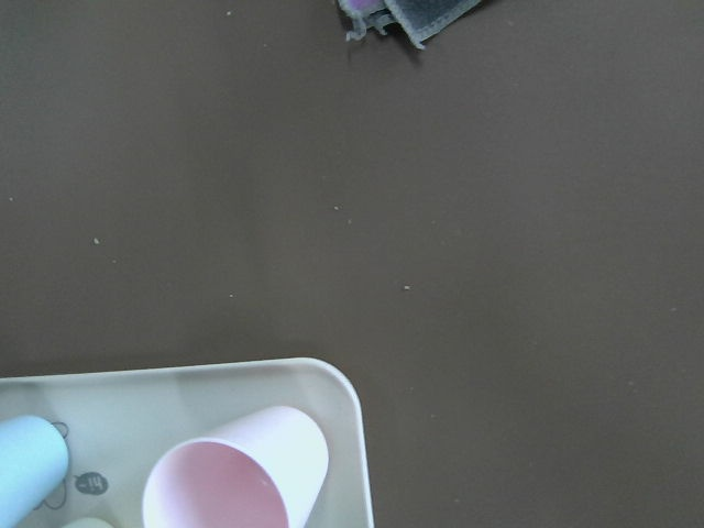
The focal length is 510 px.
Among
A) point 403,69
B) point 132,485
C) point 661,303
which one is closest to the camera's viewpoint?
point 661,303

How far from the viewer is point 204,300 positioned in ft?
1.065

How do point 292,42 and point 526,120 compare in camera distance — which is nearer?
point 526,120

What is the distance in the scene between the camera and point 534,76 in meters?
0.266

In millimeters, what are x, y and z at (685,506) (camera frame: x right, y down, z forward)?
(168, 123, 255)

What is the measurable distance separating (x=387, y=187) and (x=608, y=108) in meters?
0.120

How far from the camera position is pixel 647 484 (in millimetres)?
259

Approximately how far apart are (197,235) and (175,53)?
0.383ft

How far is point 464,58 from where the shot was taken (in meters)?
0.275

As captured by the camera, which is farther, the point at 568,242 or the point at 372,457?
the point at 372,457

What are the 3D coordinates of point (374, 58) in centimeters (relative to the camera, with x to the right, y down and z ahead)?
(1.2, -11.6, 28.9)

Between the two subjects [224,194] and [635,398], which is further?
[224,194]

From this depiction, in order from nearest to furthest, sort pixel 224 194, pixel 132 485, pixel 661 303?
1. pixel 661 303
2. pixel 224 194
3. pixel 132 485

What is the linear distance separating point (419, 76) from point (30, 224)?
0.942 ft

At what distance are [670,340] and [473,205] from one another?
0.390 feet

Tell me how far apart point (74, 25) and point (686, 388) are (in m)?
0.429

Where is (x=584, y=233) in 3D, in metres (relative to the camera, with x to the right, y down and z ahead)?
(0.119, -0.015, 0.263)

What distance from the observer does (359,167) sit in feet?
0.964

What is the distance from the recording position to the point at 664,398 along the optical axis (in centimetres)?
25.5

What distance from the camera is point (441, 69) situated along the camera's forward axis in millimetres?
279

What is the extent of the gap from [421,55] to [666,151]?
0.135 metres

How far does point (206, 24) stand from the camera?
0.316 meters

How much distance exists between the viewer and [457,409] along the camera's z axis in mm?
284
